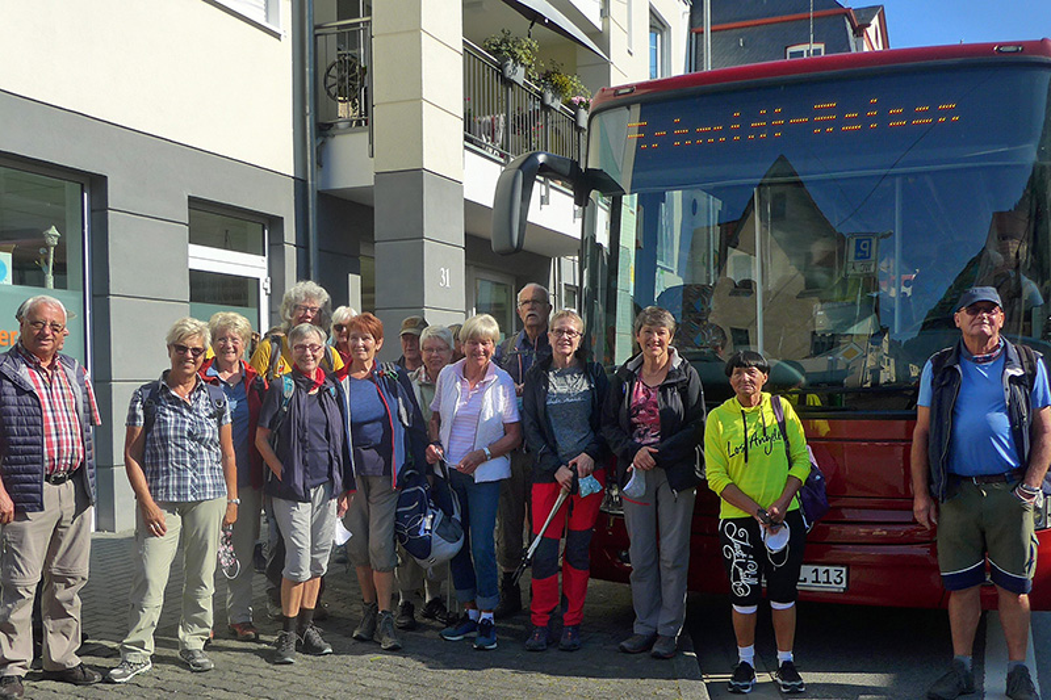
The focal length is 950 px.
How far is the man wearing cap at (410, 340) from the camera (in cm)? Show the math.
Edges: (416, 315), (407, 372)
Actual size ~ 39.2 cm
Size in pixels = sqrt((416 - 407)**2 + (372 - 315)**2) = 58 px
Distance from the camera = focal length * actual size / size in pixels = 950 * 39.2 / 58 = 642.1 cm
